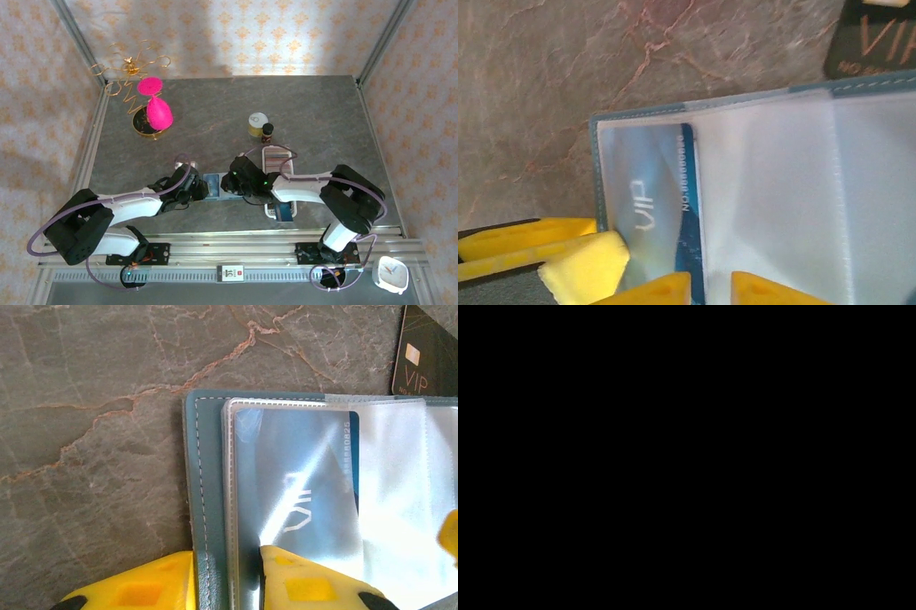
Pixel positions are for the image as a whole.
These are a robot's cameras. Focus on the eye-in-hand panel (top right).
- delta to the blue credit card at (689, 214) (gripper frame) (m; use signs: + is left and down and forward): [+0.008, -0.001, +0.033]
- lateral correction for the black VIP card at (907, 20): right
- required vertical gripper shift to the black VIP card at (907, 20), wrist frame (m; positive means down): -0.066
